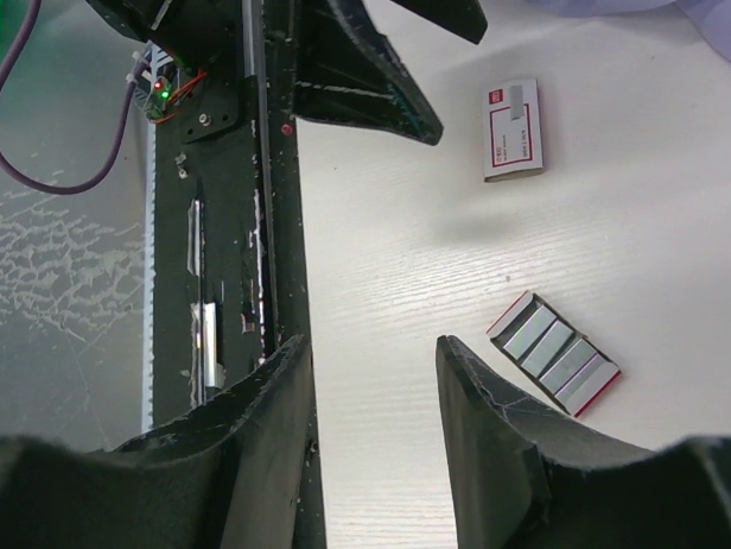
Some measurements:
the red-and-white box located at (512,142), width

38 millimetres.

